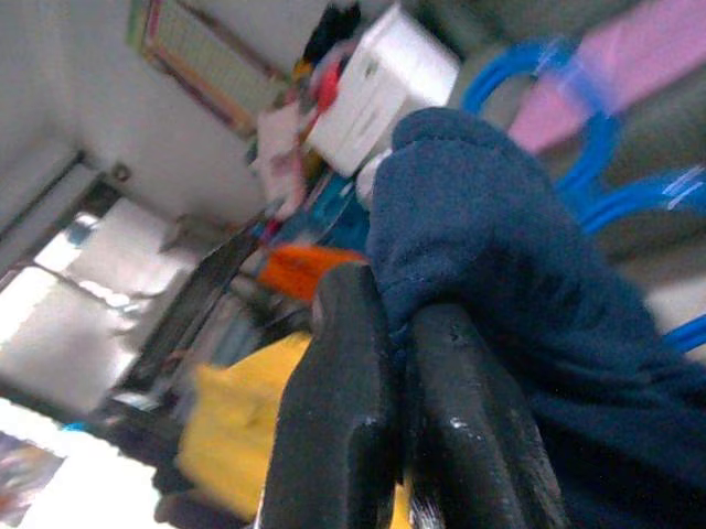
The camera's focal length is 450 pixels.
The distance between the camera and the point at x=348, y=359 comes out to 6.5 centimeters.
Measured from the camera, the point at x=170, y=362 is 87.8 centimeters away.
Seen from the camera, the point at x=517, y=298 lies at a depth of 8.6 centimeters.
In this photo, of the point at x=365, y=158 and the point at x=439, y=276, the one closer to the camera is the point at x=439, y=276.
The 3D distance between the point at x=517, y=298 and the point at x=439, y=276 comes to 2.0 centimeters.
